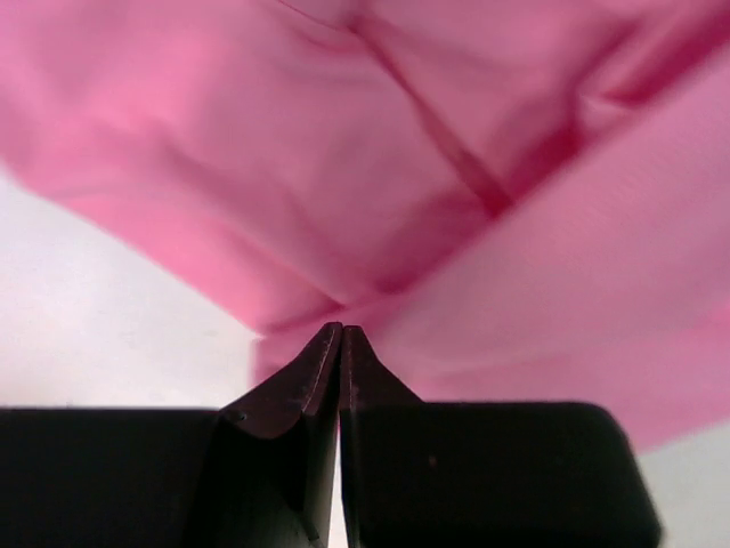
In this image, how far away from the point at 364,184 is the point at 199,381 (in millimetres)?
128

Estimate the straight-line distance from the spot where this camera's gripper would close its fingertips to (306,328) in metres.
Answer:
0.023

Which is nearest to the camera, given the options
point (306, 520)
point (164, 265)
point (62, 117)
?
point (306, 520)

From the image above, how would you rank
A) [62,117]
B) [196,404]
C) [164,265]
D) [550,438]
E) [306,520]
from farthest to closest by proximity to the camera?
[196,404], [164,265], [62,117], [306,520], [550,438]

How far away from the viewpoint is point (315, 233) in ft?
0.485

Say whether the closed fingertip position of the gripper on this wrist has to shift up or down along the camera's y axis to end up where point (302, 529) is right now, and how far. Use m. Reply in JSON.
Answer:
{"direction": "down", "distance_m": 0.021}

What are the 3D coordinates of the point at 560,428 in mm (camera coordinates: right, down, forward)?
(16, 11, 34)

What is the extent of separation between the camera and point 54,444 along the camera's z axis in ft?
0.108

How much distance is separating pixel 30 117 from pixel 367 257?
11.6cm

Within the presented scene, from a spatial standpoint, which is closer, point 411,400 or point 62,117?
point 411,400

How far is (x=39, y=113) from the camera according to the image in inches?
5.47

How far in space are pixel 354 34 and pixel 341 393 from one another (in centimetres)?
9.4

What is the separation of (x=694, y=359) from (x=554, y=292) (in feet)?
0.206

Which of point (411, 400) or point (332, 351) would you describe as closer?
point (411, 400)

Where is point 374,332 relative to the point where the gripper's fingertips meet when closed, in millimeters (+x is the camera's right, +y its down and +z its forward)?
(11, 1, 8)

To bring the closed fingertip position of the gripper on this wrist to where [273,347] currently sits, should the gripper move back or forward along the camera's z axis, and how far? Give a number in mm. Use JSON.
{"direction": "forward", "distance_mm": 30}

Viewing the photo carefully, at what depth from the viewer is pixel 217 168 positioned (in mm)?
140

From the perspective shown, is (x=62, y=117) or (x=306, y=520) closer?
(x=306, y=520)

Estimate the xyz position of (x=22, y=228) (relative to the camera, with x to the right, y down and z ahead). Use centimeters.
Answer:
(-12.3, -1.9, 16.0)

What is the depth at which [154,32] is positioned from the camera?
122 mm

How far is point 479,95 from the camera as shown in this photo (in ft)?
0.405

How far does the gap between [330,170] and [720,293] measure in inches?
5.22

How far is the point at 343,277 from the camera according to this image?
0.509 ft

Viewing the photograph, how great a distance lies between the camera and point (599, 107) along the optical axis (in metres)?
0.121

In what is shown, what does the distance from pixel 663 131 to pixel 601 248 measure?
3.7 centimetres

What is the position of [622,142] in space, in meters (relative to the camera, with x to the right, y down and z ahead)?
(0.074, -0.039, 0.124)

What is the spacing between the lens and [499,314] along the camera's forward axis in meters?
0.154
